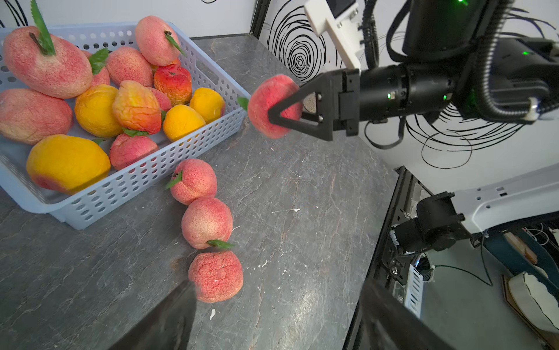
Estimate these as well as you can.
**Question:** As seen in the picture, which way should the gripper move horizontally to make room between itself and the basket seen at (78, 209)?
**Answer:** right

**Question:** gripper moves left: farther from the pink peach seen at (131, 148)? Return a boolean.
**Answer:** false

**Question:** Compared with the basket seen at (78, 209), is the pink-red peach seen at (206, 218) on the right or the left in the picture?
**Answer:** right

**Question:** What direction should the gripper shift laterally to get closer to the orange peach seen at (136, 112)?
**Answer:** left

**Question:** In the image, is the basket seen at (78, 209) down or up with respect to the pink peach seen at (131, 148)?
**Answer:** down

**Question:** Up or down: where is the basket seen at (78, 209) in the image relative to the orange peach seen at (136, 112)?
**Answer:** down

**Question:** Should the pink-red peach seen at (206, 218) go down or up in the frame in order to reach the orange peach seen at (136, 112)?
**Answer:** up

